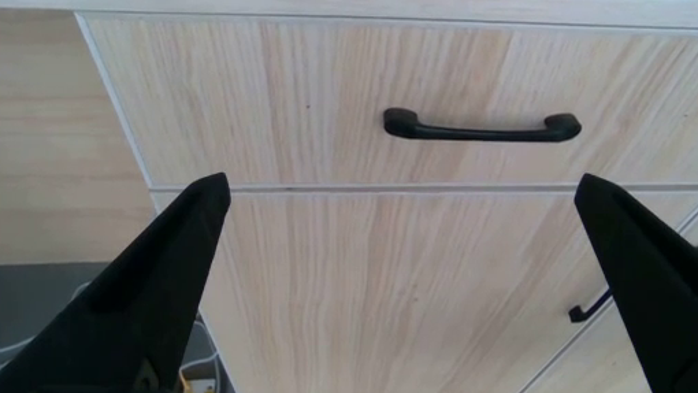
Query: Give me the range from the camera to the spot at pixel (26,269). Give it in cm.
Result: 113.5
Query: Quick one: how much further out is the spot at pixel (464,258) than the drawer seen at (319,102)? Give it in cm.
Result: 12.7
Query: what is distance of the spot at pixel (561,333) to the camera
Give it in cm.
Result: 54.2
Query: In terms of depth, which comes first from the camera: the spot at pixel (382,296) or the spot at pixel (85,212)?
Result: spot at pixel (382,296)
